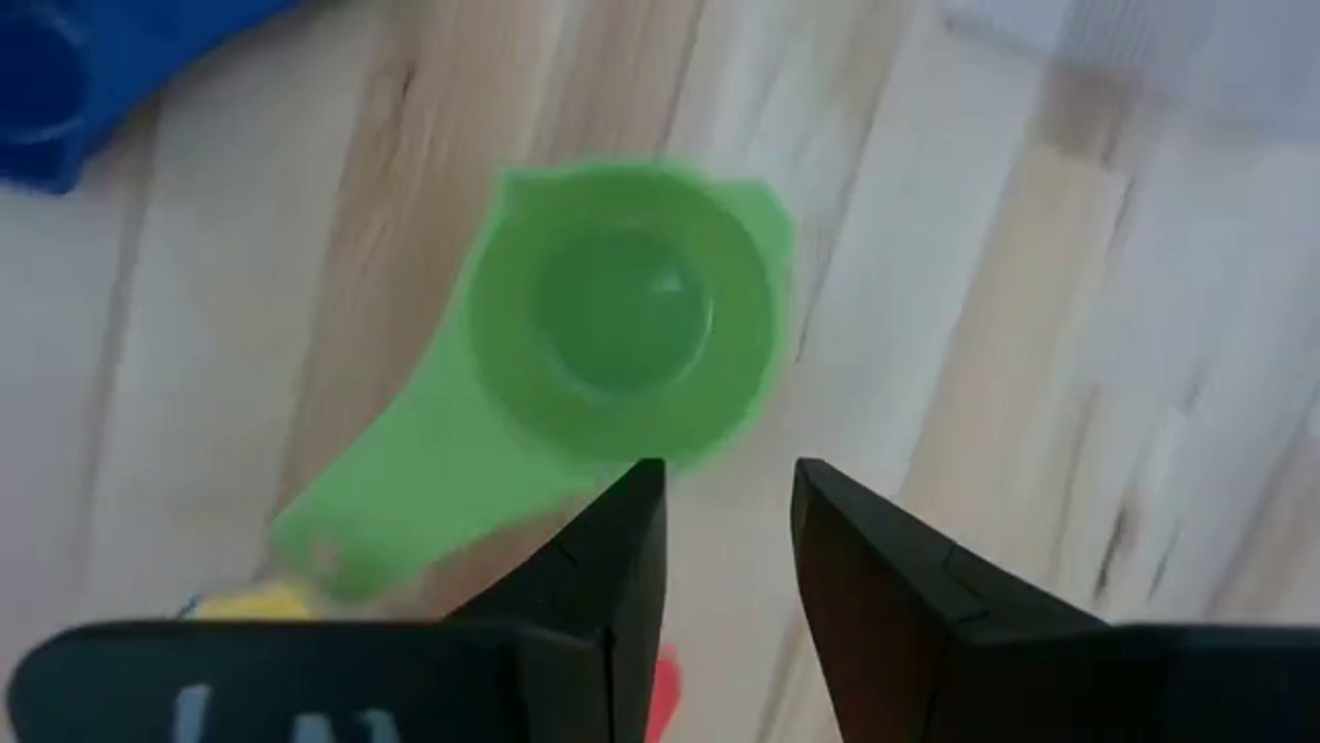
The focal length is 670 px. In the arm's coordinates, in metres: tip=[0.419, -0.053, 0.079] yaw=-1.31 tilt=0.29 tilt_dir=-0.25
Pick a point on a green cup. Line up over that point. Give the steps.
Green cup: pixel (603, 360)
Where the gripper would land: (670, 412)
Offset right in the image: about -0.019 m
Offset up in the image: about 0.015 m
Image right, in the arm's axes = (cos(yaw), sin(yaw)) = (cos(-1.31), sin(-1.31)) = (0.258, -0.966)
Image up, in the arm's axes = (-sin(yaw), cos(yaw)) = (0.966, 0.258)
Move = offset right * image right + offset up * image up = -0.019 * (0.258, -0.966) + 0.015 * (0.966, 0.258) = (0.010, 0.022) m
Target = tip + move = (0.419, -0.053) + (0.010, 0.022) = (0.429, -0.031) m
Length of the move = sqrt(0.010^2 + 0.022^2) = 0.024 m
Already lined up (within 0.02 m)? 0.024 >= 0.02, so no
